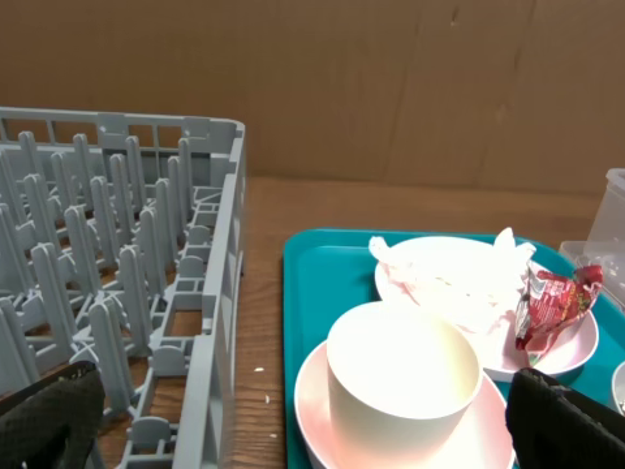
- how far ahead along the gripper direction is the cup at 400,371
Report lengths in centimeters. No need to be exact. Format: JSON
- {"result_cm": 9}
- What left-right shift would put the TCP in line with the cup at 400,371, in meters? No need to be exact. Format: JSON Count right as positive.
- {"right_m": 0.05}
